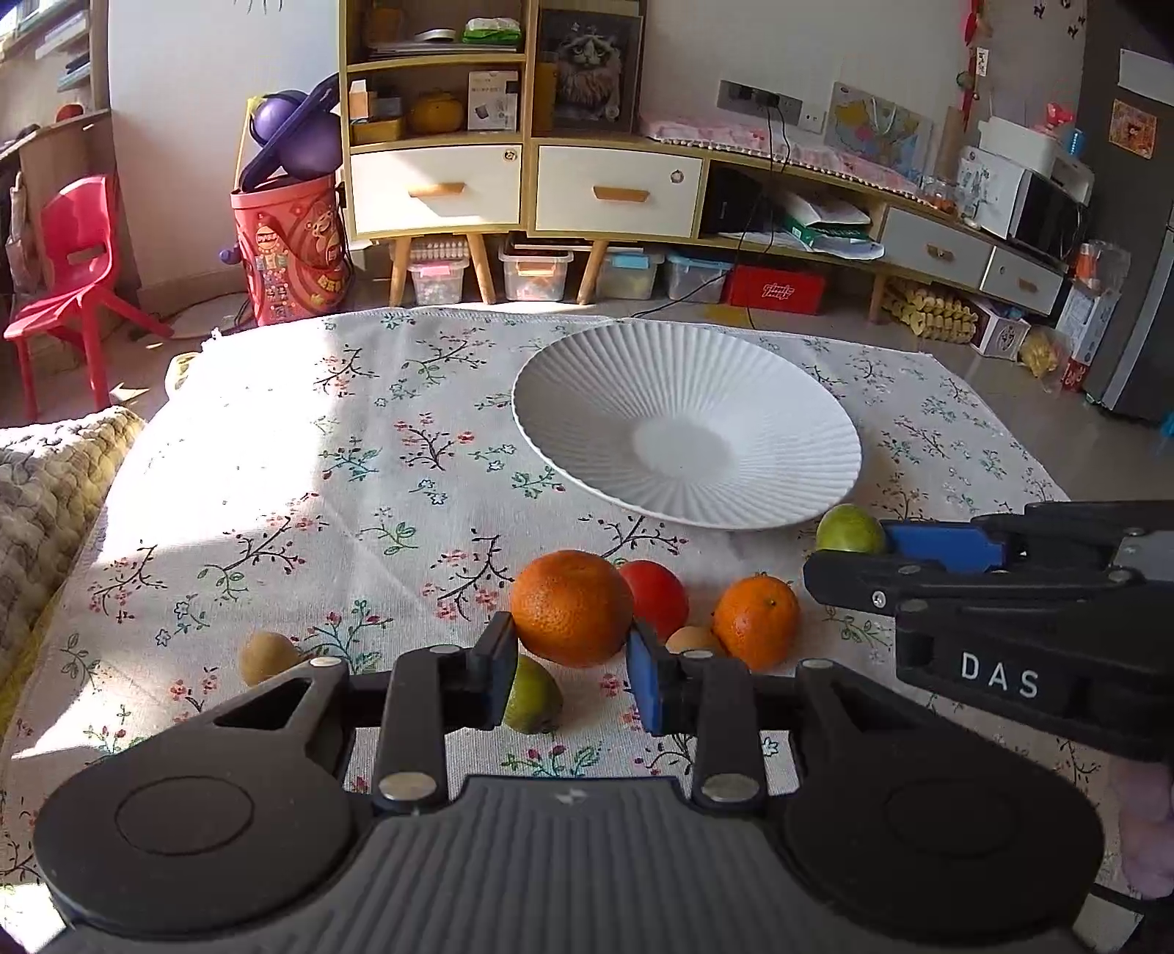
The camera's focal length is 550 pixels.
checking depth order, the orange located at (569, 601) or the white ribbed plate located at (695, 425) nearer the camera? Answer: the orange
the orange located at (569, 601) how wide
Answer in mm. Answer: 34 mm
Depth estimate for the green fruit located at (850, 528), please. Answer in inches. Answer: 6.8 in
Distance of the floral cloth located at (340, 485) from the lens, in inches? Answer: 11.8 in
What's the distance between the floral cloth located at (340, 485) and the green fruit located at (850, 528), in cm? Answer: 26.5 cm
